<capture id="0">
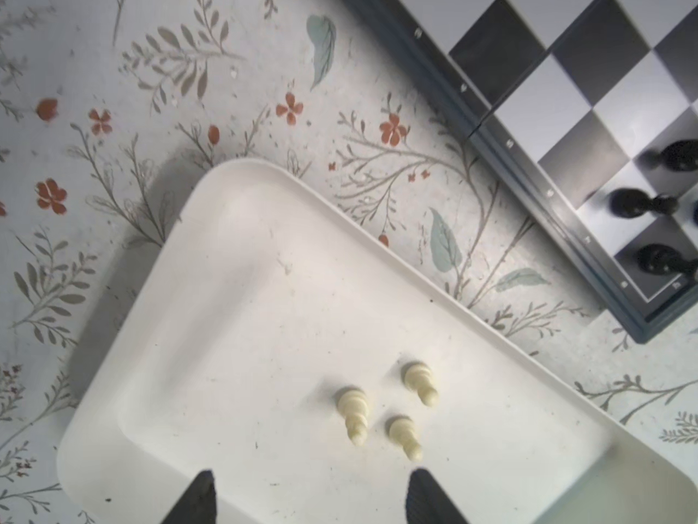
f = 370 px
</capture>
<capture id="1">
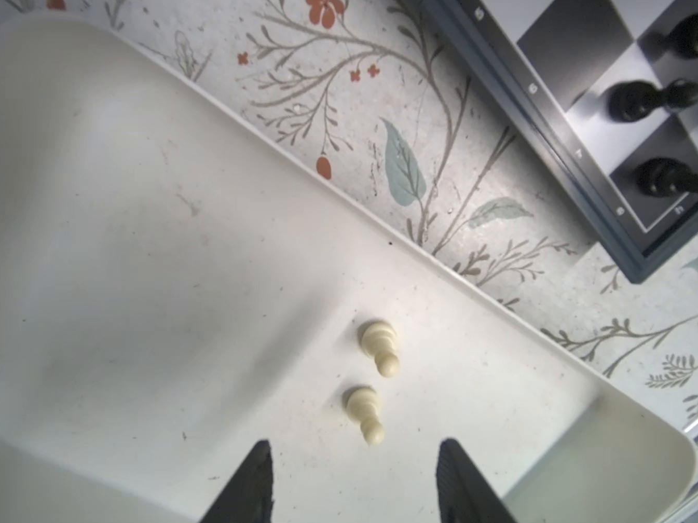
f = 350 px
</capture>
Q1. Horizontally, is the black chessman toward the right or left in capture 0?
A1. right

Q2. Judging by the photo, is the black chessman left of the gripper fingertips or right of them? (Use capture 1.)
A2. right

